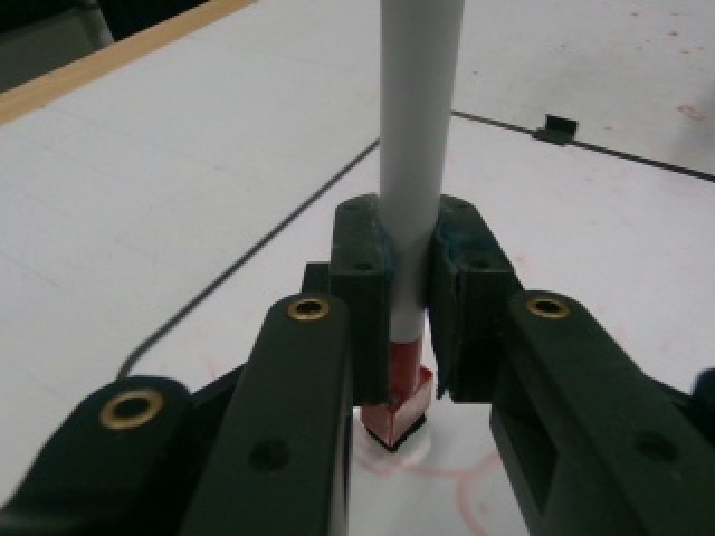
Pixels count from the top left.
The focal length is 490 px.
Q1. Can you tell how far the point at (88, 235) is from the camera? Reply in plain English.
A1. It's about 0.216 m away.

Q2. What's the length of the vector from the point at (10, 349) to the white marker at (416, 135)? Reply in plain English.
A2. Best guess: 0.170 m.

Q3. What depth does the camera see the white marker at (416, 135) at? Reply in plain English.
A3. Estimated at 0.082 m.

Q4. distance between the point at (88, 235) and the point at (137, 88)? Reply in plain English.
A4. Somewhere around 0.146 m.

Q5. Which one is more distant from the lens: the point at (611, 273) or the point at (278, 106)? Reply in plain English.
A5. The point at (278, 106), I'd say.

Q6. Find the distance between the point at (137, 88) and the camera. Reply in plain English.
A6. It's about 0.317 m away.

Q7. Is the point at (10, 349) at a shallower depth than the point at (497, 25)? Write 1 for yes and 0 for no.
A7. 1

